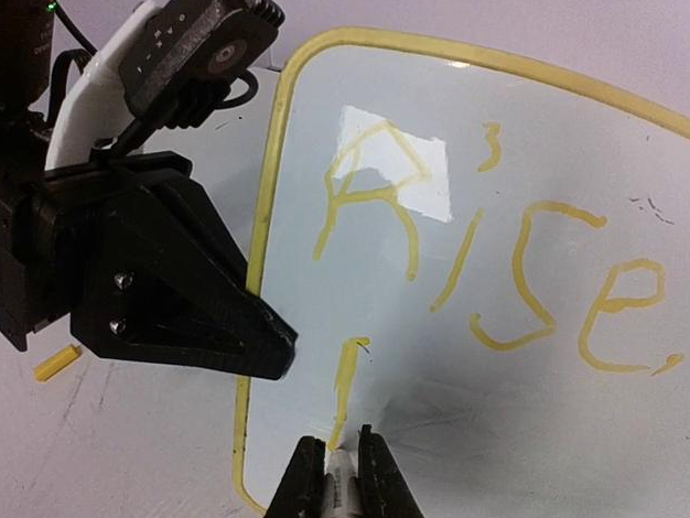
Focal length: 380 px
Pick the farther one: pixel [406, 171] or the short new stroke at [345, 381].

The short new stroke at [345, 381], it's more distant.

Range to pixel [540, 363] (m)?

Pixel [540, 363] sits about 0.101 m away.

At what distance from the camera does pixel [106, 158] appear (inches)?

The depth is 4.8 in.

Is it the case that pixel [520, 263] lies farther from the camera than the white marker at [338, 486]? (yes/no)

Yes

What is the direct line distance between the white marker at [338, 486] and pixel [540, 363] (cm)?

Just about 6.9 cm.

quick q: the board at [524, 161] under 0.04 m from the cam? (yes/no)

No

